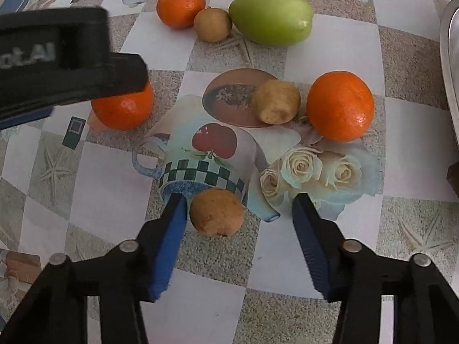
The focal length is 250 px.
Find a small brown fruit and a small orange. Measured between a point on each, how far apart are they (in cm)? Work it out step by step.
Small brown fruit: pixel (217, 214), depth: about 11.0 cm
Small orange: pixel (340, 100), depth: about 10.9 cm
Offset across the image: about 7.8 cm
Depth offset = 11.0 - 10.9 = 0.1 cm
Distance = sqrt(offset across the image^2 + depth offset^2) = sqrt(7.8^2 + 0.1^2) = 7.8 cm
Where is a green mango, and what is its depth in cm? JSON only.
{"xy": [271, 16], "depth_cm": 12.9}
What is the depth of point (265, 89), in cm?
12.7
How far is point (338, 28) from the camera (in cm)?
15.5
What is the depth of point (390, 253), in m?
0.108
